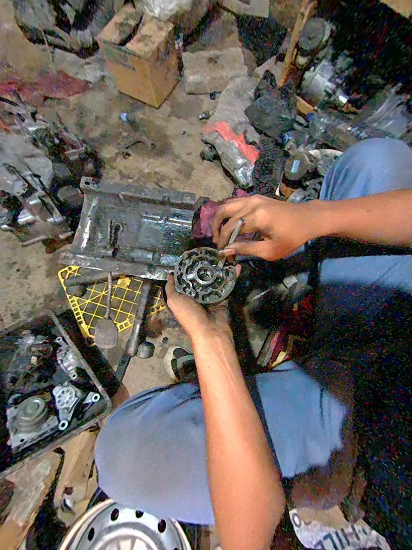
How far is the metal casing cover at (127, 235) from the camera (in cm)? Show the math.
Endpoints: (79, 221), (190, 239)
Real size ~ 22.0 cm
Size in pixels = sqrt((190 - 79)**2 + (239 - 221)**2) = 112 px
Focal length ~ 200 px
Distance from the camera = focal length * real size / size in pixels = 200 * 22.0 / 112 = 39.3 cm
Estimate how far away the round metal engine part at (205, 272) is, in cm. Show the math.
Endpoints: (173, 276), (237, 276)
Real size ~ 10.1 cm
Size in pixels = 237 - 173 = 64 px
Distance from the camera = focal length * real size / size in pixels = 200 * 10.1 / 64 = 31.6 cm
